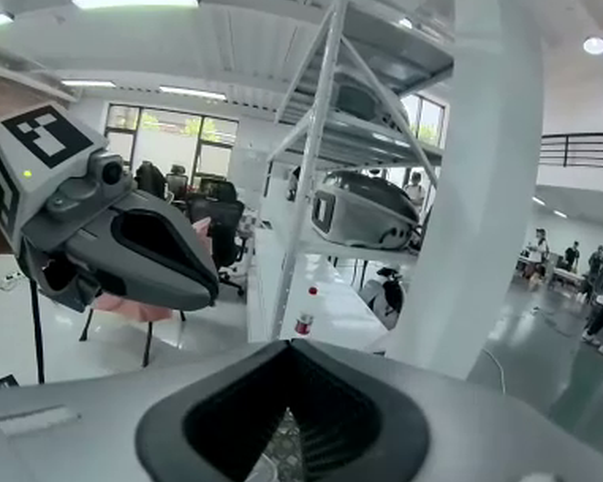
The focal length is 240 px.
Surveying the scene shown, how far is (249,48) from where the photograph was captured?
8.676 feet

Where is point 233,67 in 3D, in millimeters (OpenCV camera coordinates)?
(-1088, -2805, 3252)

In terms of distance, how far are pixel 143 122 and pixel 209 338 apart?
203.14 inches

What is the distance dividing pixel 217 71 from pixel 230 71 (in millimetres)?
215

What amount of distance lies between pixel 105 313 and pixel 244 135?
176.07 inches

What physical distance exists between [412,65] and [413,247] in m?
0.864

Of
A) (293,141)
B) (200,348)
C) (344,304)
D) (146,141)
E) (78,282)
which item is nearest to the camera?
(78,282)

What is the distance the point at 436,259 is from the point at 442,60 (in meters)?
0.869

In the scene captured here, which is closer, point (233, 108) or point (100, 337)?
point (100, 337)

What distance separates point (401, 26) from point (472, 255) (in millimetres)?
845

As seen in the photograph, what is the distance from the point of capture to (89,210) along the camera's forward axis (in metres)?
0.137

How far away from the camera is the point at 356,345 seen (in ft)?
3.187

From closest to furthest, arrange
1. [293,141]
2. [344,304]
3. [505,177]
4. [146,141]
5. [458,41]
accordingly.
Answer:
[505,177] → [458,41] → [293,141] → [344,304] → [146,141]

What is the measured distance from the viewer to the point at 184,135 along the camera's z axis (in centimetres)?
469.1

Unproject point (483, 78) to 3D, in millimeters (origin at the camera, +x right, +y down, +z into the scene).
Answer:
(559, -487, 541)

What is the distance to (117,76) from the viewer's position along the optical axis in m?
3.240

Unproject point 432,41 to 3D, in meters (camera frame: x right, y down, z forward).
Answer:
(0.523, -0.773, 0.704)

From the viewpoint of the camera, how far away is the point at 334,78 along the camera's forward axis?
0.789m

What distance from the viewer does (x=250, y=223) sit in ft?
9.672

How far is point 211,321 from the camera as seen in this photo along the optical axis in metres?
2.020

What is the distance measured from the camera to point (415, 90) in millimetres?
1108

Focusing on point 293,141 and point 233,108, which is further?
point 233,108

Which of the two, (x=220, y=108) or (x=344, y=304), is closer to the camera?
(x=344, y=304)
